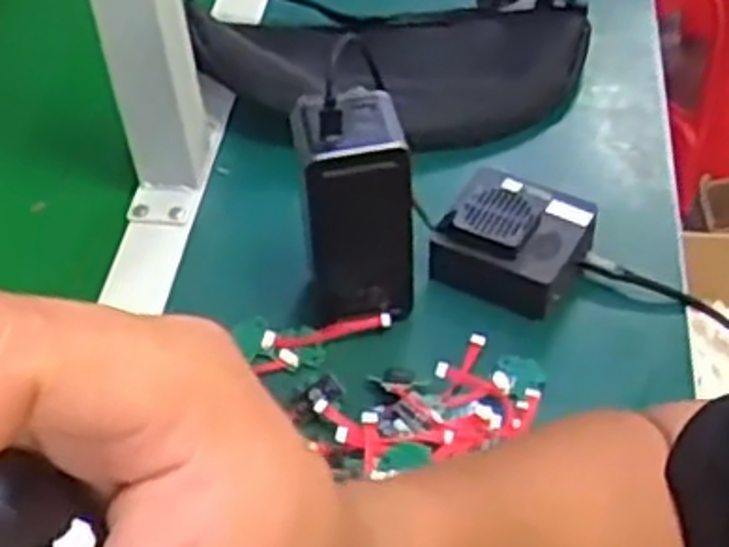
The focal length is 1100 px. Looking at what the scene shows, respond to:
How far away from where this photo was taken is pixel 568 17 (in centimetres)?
75.8

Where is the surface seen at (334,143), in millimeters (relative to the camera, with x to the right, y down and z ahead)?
(-15, -63, 532)

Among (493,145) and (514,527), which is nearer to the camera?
(514,527)

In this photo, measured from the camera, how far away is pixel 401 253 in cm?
58.9

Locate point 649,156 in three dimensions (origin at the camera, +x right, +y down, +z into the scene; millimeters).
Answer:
(186, -77, 717)

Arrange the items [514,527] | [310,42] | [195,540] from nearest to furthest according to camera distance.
[195,540]
[514,527]
[310,42]

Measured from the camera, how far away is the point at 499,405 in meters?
0.574

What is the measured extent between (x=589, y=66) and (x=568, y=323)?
0.759 feet

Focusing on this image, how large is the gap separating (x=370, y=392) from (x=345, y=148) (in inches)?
5.27

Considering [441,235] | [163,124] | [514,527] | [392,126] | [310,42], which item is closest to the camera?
[514,527]

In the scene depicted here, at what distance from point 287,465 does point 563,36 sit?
599mm

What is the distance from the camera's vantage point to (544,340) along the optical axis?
1.976 feet

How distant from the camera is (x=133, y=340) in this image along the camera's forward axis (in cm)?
18.6

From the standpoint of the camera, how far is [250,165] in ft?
2.363

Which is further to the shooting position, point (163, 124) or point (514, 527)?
point (163, 124)

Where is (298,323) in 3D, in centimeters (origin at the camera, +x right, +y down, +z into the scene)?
(-3.7, 2.8, 61.9)

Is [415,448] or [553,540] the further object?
[415,448]

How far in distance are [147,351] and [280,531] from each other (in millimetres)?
44

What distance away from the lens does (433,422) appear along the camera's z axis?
0.565 meters

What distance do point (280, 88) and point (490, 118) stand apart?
140 millimetres

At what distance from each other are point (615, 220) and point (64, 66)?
35.0 centimetres

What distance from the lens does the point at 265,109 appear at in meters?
0.714

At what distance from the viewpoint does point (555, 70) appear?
74.8 centimetres
